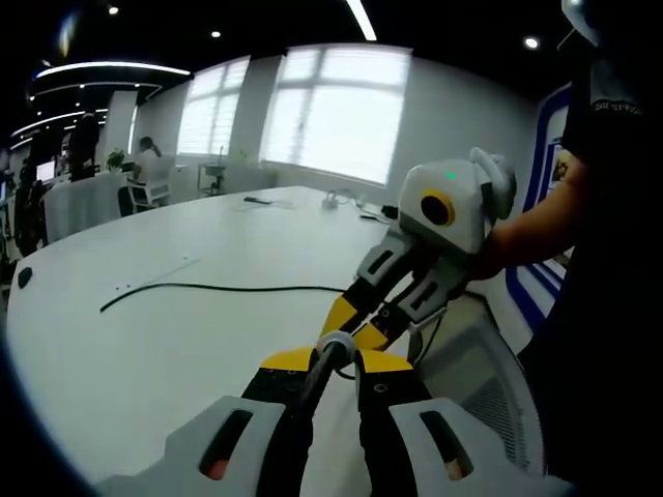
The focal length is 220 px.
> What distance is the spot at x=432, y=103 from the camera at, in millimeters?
1816mm.
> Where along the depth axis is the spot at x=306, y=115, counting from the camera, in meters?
2.431m.
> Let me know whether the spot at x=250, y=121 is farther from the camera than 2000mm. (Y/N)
Y.
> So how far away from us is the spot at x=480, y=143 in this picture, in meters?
1.737m.
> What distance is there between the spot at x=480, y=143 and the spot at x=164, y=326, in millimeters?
2669mm.
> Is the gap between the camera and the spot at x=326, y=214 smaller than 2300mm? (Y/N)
Y.
